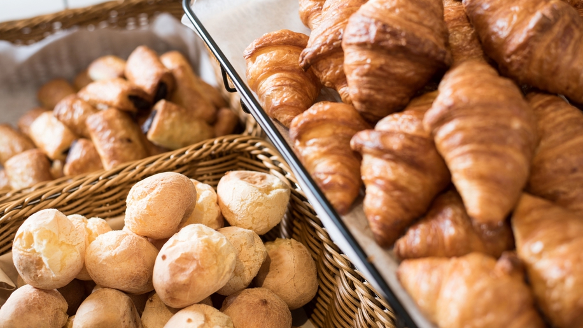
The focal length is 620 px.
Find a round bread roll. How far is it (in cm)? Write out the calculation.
Position in the image: (193, 265)
Endpoints: (160, 297), (223, 236)
Size in the image = sqrt((223 - 160)**2 + (297 - 236)**2) = 88 px
Real size ~ 6.4 cm
Distance = focal length * real size / size in the image = 620 * 6.4 / 88 = 45.1 cm
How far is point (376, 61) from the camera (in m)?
0.400
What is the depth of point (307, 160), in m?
0.416
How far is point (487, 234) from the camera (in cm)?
36.5
